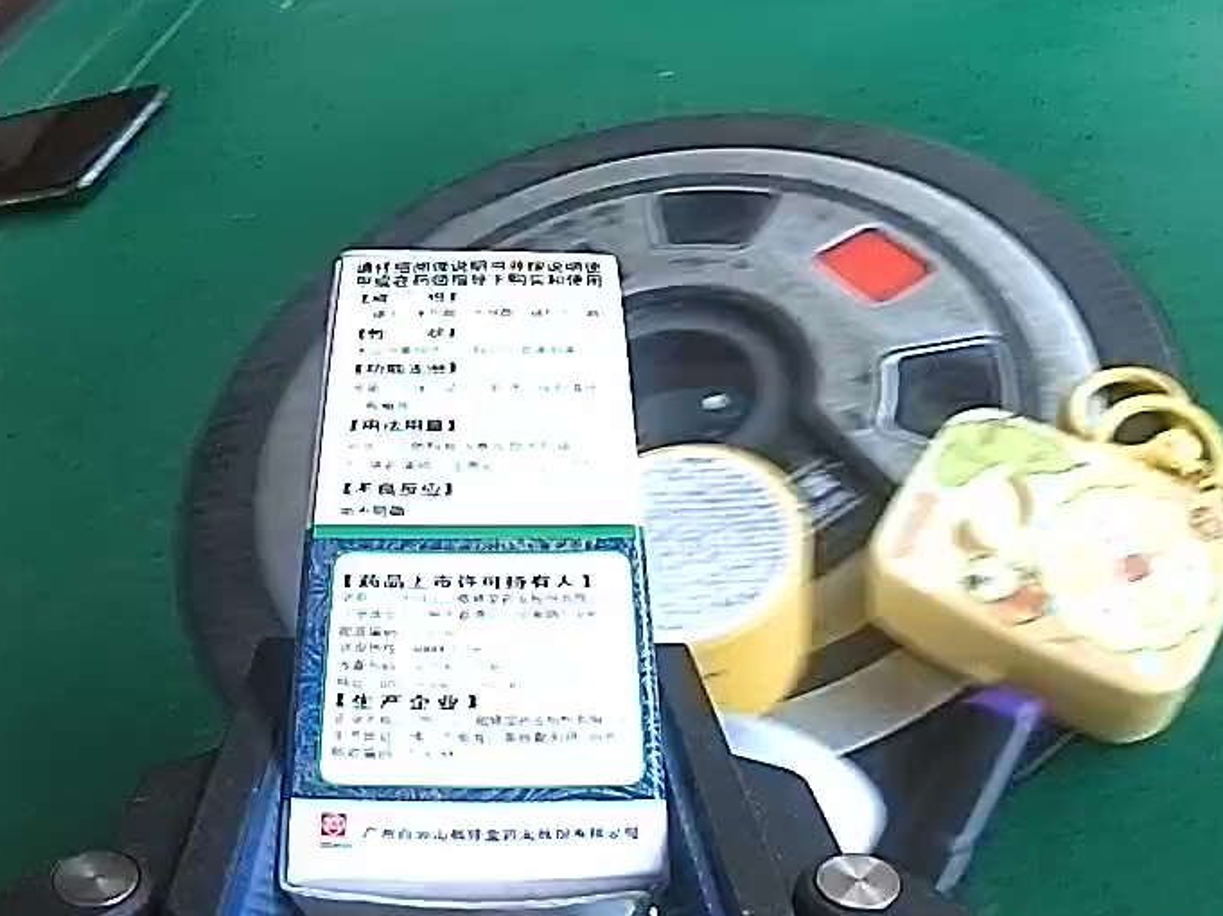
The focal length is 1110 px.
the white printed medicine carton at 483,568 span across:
3.3 centimetres
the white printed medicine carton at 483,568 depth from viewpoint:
10.5 centimetres
